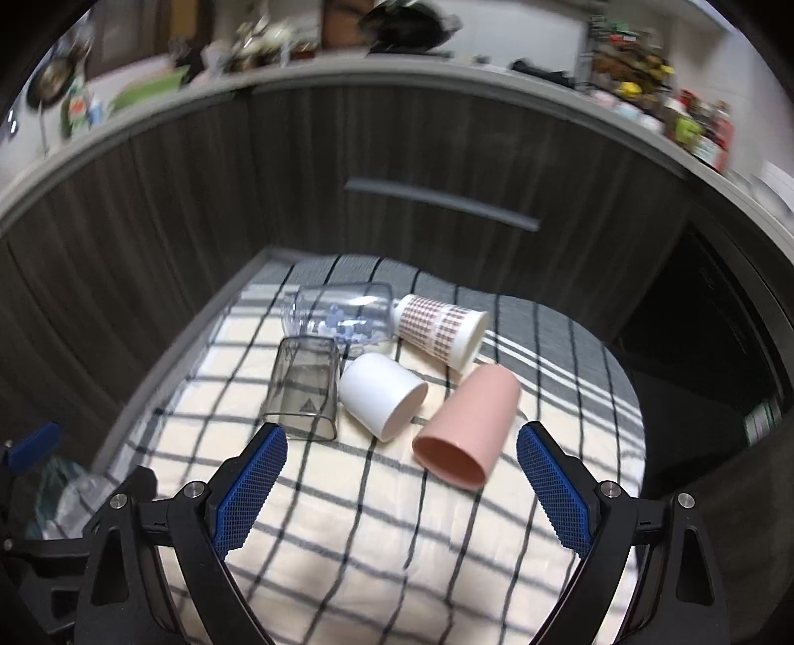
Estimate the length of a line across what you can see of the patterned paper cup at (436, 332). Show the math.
Physical size: about 5.8 cm
Endpoints: (431, 354), (444, 302)
Size in the image = sqrt((444 - 431)^2 + (354 - 302)^2) = 54 px
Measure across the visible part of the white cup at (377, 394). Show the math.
Physical size: about 6.1 cm
Endpoints: (359, 420), (399, 365)
Size in the image = sqrt((399 - 359)^2 + (420 - 365)^2) = 68 px
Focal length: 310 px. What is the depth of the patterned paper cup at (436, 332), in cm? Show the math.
Distance from the camera = focal length * physical size / size in the image = 310 * 5.8 / 54 = 33.3 cm
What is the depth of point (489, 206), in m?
0.77
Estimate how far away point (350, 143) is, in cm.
75.2
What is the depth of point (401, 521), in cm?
23.8
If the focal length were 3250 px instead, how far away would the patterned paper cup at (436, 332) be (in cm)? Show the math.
Distance from the camera = focal length * physical size / size in the image = 3250 * 5.8 / 54 = 349.1 cm
